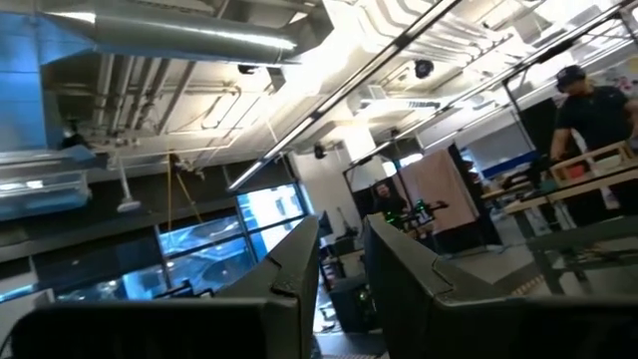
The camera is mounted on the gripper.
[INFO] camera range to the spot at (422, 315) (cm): 6
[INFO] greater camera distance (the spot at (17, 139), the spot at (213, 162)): spot at (213, 162)
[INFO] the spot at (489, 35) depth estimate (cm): 417
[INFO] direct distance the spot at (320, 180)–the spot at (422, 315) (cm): 547
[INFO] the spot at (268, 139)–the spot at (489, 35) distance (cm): 346
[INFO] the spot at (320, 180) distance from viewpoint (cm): 553
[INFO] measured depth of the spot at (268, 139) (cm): 526
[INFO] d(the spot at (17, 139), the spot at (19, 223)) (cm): 177
